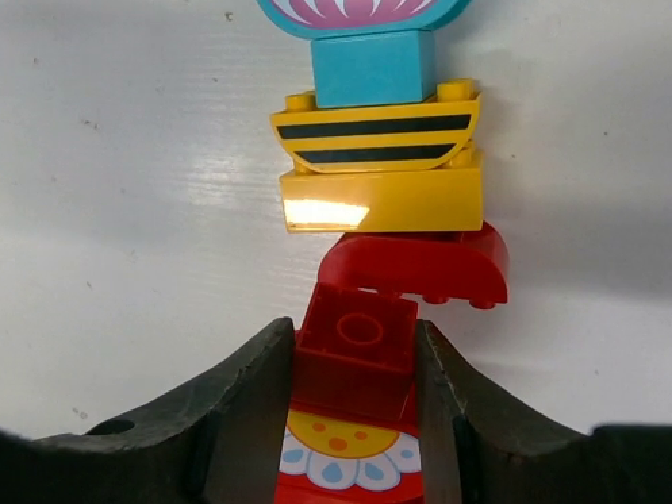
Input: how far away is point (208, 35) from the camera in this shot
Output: 19.5 cm
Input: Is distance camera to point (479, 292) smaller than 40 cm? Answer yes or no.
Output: yes
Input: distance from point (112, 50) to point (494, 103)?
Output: 14.3 cm
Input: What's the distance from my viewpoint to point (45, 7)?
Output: 21.0 cm
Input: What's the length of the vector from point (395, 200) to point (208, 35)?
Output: 9.4 cm
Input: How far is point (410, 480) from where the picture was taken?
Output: 15.2 cm
